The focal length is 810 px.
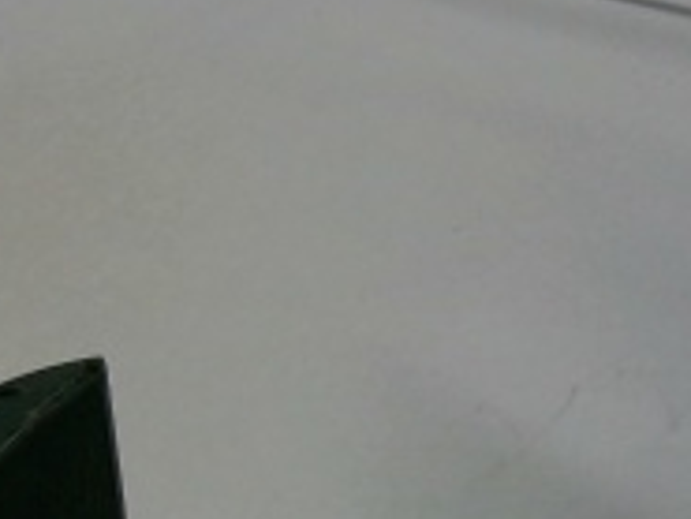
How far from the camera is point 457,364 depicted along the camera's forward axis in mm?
156

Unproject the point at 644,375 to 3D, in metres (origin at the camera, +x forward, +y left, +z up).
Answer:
(0.141, -0.054, -0.021)

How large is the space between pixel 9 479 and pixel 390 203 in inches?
5.07

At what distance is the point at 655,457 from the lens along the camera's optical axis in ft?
0.427

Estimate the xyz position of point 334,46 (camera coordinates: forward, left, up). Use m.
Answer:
(0.240, 0.002, 0.060)

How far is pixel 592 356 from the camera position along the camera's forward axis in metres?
0.147

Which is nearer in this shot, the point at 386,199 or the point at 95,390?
the point at 95,390

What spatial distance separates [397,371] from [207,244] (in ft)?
0.216

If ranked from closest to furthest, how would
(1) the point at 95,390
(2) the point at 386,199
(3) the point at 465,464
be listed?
(1) the point at 95,390 < (3) the point at 465,464 < (2) the point at 386,199

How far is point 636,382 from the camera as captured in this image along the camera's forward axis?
140mm

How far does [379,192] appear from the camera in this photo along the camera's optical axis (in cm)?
19.4

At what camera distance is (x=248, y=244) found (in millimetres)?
197

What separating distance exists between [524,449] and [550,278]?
0.127ft

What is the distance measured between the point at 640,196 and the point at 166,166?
0.125 meters

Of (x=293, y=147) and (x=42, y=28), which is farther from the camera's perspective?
(x=42, y=28)

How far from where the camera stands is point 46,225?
0.745ft

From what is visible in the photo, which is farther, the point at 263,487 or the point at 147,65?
the point at 147,65

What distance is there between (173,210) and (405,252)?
0.067 meters

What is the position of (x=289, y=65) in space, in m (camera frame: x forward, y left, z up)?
(0.241, 0.015, 0.055)

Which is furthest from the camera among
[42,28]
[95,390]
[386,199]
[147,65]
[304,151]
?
[42,28]

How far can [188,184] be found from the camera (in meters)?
0.219

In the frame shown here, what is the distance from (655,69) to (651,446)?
100mm

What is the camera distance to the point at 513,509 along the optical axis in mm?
133
